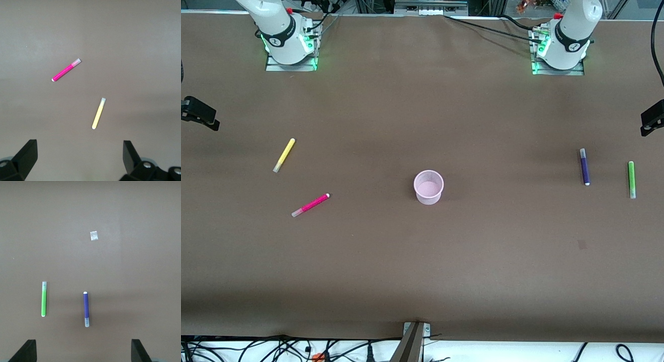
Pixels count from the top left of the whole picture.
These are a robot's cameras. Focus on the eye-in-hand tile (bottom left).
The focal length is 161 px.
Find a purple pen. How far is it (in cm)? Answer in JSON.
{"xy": [86, 309], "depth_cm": 59.0}
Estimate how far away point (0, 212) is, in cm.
56.3
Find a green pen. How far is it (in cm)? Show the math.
Pixel: (44, 299)
Edges: (43, 316), (44, 281)
Size in the image = √((44 − 43)² + (316 − 281)²) = 35 px
True size ≈ 13.3 cm
Distance from the camera = focal length × true size ÷ size in the image = 161 × 13.3 ÷ 35 = 61.2 cm
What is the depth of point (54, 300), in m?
0.597
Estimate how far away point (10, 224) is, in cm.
56.6
